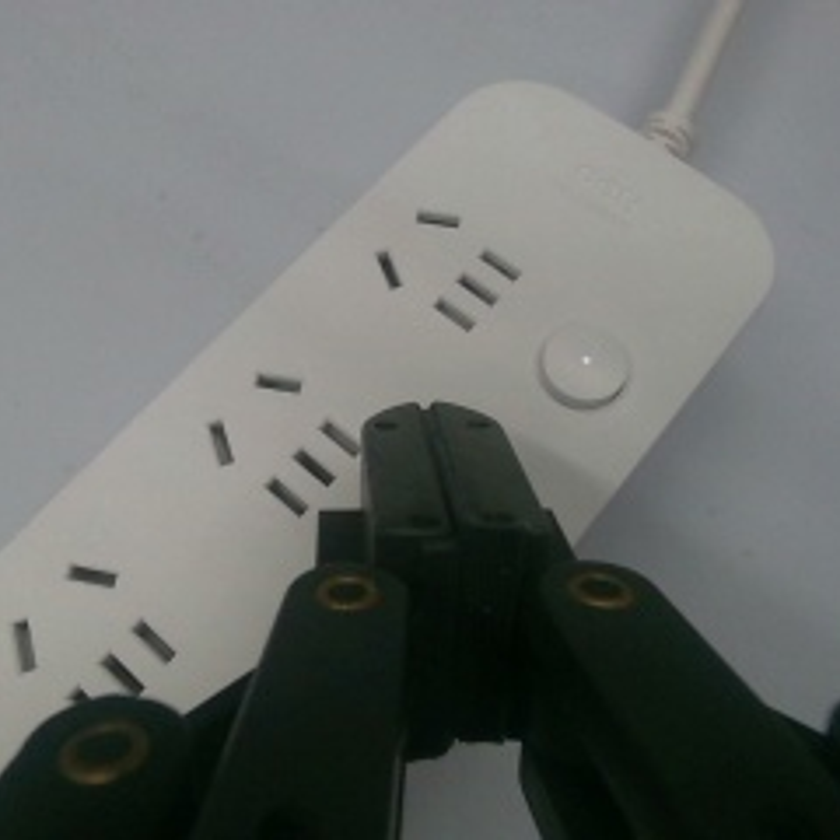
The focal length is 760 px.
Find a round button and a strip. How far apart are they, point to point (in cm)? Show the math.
Round button: at (582, 365), depth: about 12.3 cm
Strip: at (302, 474), depth: about 12.0 cm
Gap across the image: about 4.8 cm
Depth gap = 12.3 - 12.0 = 0.3 cm
Total distance = sqrt(gap across the image^2 + depth gap^2) = sqrt(4.8^2 + 0.3^2) = 4.8 cm
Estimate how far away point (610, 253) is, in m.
0.13
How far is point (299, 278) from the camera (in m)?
0.13
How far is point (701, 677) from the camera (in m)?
0.06
